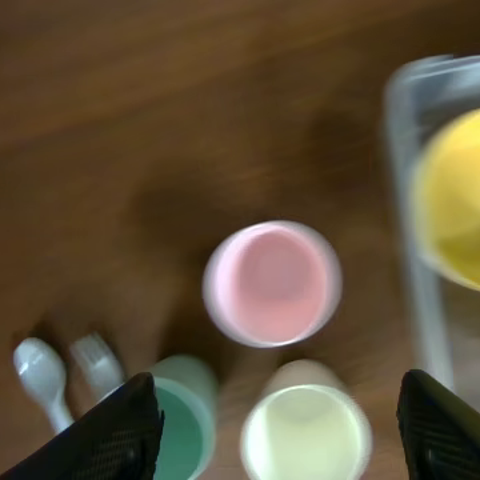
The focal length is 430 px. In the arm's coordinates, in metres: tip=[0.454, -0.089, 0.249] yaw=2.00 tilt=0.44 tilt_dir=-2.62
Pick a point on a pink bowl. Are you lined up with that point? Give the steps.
Pink bowl: at (272, 282)
Going straight down, the gripper lands at: (296, 280)
Offset right in the image ≈ -0.020 m
Offset up in the image ≈ -0.002 m
Image right, in the arm's axes = (cos(yaw), sin(yaw)) = (cos(2.00), sin(2.00)) = (-0.416, 0.909)
Image up, in the arm's axes = (-sin(yaw), cos(yaw)) = (-0.909, -0.416)
Move = offset right * image right + offset up * image up = -0.020 * (-0.416, 0.909) + (-0.002) * (-0.909, -0.416) = (0.010, -0.017) m
New position = tip + move = (0.454, -0.089) + (0.010, -0.017) = (0.464, -0.106) m
Length of the move = sqrt(0.010^2 + (-0.017)^2) = 0.01972 m
Lined up (within 0.02 m)? 0.01972 < 0.02, so yes
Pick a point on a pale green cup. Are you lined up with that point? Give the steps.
Pale green cup: at (186, 382)
Going straight down, the gripper lands at: (296, 280)
Offset right in the image ≈ -0.073 m
Offset up in the image ≈ -0.062 m
Image right, in the arm's axes = (cos(yaw), sin(yaw)) = (cos(2.00), sin(2.00)) = (-0.416, 0.909)
Image up, in the arm's axes = (-sin(yaw), cos(yaw)) = (-0.909, -0.416)
Move = offset right * image right + offset up * image up = -0.073 * (-0.416, 0.909) + (-0.062) * (-0.909, -0.416) = (0.087, -0.041) m
New position = tip + move = (0.454, -0.089) + (0.087, -0.041) = (0.541, -0.130) m
Length of the move = sqrt(0.087^2 + (-0.041)^2) = 0.096 m
Lined up (within 0.02 m)? 0.096 >= 0.02, so no
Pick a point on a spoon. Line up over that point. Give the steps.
Spoon: at (40, 371)
Going straight down, the gripper lands at: (296, 280)
Offset right in the image ≈ -0.212 m
Offset up in the image ≈ -0.079 m
Image right, in the arm's axes = (cos(yaw), sin(yaw)) = (cos(2.00), sin(2.00)) = (-0.416, 0.909)
Image up, in the arm's axes = (-sin(yaw), cos(yaw)) = (-0.909, -0.416)
Move = offset right * image right + offset up * image up = -0.212 * (-0.416, 0.909) + (-0.079) * (-0.909, -0.416) = (0.160, -0.160) m
New position = tip + move = (0.454, -0.089) + (0.160, -0.160) = (0.614, -0.249) m
Length of the move = sqrt(0.160^2 + (-0.160)^2) = 0.226 m
Lined up before moving (within 0.02 m)? 0.226 >= 0.02, so no
